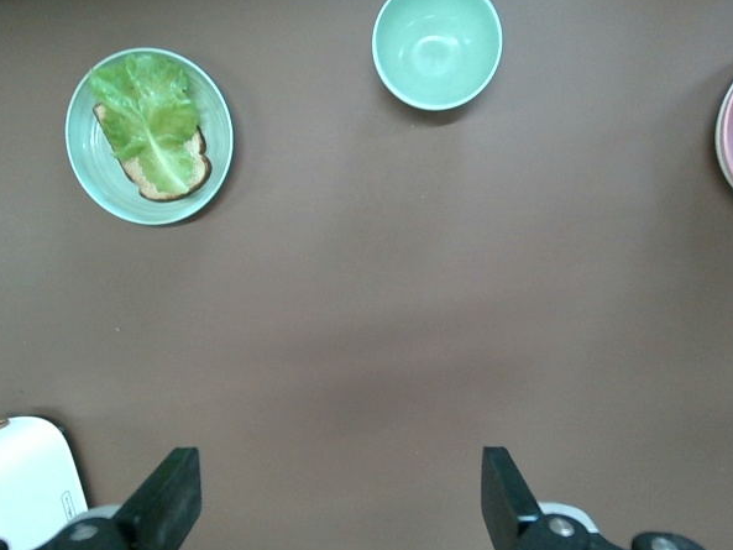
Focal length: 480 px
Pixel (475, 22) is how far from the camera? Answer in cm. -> 51.7 centimetres
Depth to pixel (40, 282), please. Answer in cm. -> 60.8 centimetres
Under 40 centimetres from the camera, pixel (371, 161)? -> nope
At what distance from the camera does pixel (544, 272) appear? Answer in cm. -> 56.5 centimetres
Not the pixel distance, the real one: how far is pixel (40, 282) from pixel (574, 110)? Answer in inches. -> 26.9 inches
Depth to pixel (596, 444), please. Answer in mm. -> 585 millimetres
